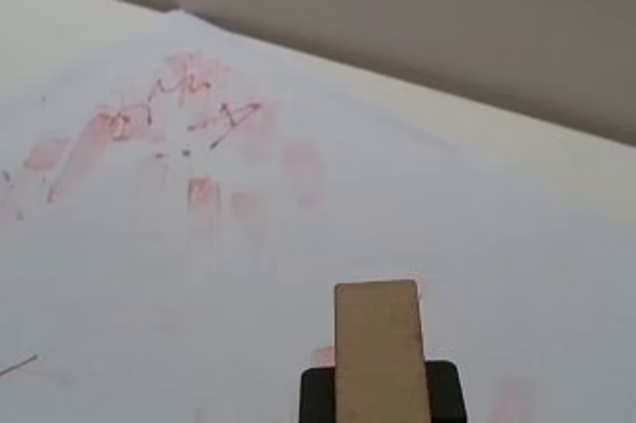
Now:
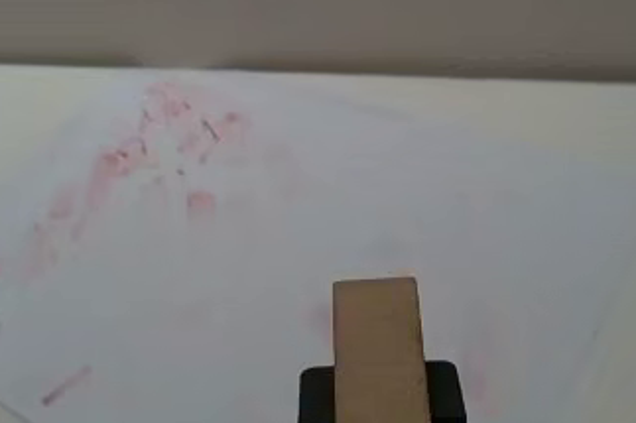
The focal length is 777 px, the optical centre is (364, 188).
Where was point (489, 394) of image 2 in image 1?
out of view
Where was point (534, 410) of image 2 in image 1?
out of view
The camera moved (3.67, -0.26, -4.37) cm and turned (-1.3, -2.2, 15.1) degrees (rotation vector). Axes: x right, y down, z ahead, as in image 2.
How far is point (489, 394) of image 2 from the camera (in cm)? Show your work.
In image 1: out of view, so can't triangulate
Estimated depth ≈ 27.9 cm
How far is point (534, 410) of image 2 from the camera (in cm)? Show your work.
In image 1: out of view, so can't triangulate
Estimated depth ≈ 27.3 cm
